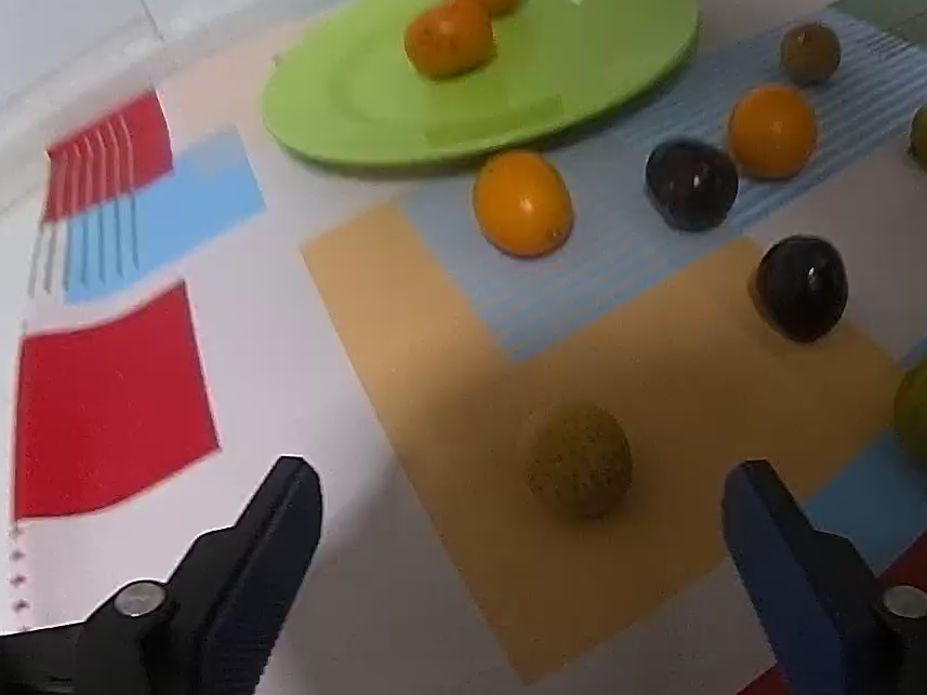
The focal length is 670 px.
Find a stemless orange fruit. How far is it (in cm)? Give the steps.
Pixel: (525, 212)
Opposite edges: (505, 154), (539, 256)
Span in the image = √((539 − 505)² + (256 − 154)²) = 108 px
True span ≈ 3.5 cm
Distance from the camera = focal length × true span / span in the image = 670 × 3.5 / 108 = 21.7 cm
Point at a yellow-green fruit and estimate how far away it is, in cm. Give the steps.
Pixel: (579, 451)
Opposite edges: (571, 403), (584, 519)
Span in the image = √((584 − 571)² + (519 − 403)²) = 117 px
True span ≈ 2.7 cm
Distance from the camera = focal length × true span / span in the image = 670 × 2.7 / 117 = 15.5 cm
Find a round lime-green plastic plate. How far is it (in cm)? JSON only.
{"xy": [603, 27], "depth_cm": 31.0}
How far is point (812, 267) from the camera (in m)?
0.163
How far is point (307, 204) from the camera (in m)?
0.266
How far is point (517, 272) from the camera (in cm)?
21.4
